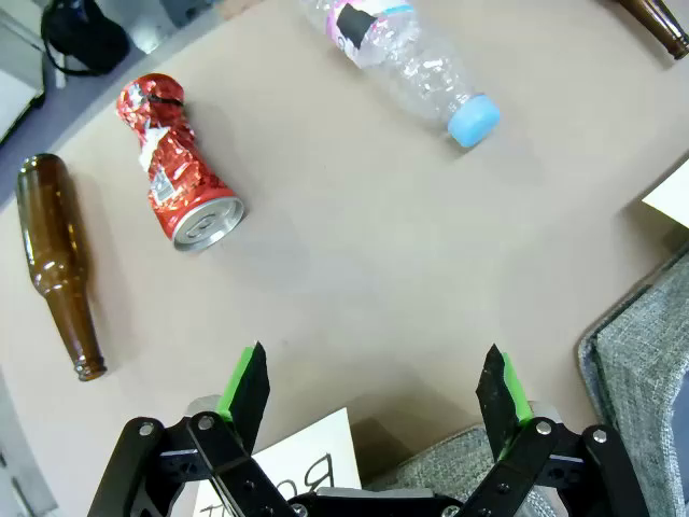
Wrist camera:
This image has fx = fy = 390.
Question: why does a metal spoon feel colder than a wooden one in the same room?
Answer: Metal conducts heat away from your hand faster than wood does.

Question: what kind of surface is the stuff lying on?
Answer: A plain, light beige tabletop.

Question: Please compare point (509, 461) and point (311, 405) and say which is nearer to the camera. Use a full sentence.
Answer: Measured from the camera, the closer of point (509, 461) and point (311, 405) is point (509, 461).

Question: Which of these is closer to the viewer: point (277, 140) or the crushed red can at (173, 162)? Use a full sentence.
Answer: Point (277, 140) and the crushed red can at (173, 162) differ in depth, and the closer of them is the crushed red can at (173, 162).

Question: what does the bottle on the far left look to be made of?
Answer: It looks like brown glass.

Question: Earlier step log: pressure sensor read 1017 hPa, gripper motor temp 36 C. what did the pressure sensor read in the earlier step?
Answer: 1017 hPa

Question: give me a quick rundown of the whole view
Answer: A gripper with black and green fingertips reaches in from the bottom over a pale table. Ahead of it are a brown bottle, a crumpled red can and a clear bottle with a blue cap, with part of another brown bottle at the top right. Grey fabric items and white paper sit near the bottom and right edges, and a dark bag is visible off the table at the top left.

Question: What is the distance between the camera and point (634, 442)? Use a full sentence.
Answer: In this image, the depth of point (634, 442) is roughly 15cm.

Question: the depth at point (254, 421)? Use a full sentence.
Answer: The camera depth at point (254, 421) is 12cm.

